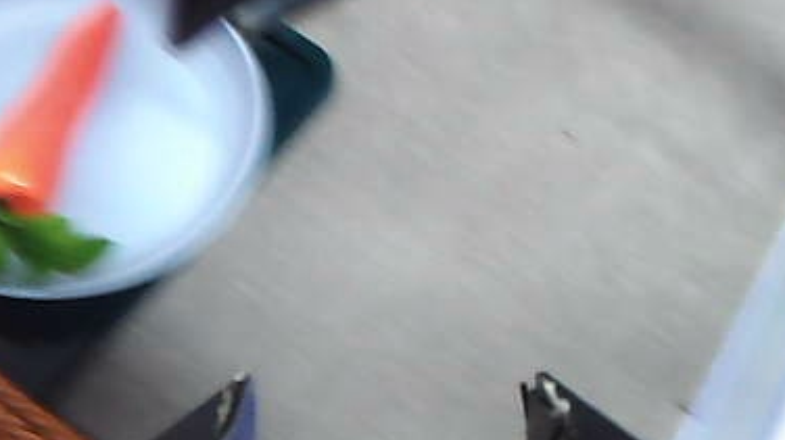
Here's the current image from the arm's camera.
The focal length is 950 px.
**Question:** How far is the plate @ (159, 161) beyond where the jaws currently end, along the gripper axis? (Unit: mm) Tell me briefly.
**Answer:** Roughly 361 millimetres ahead of the tips.

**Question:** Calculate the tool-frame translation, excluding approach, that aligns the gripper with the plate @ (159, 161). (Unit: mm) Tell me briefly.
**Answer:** It's 123 millimetres to the left and 76 millimetres down.

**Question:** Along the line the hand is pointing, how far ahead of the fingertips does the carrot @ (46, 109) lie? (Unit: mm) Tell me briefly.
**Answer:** Around 359 millimetres forward.

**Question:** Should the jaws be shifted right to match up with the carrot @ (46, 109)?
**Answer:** No.

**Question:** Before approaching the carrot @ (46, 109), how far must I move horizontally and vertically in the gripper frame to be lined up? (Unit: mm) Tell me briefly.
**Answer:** It's 177 millimetres to the left and 47 millimetres down.

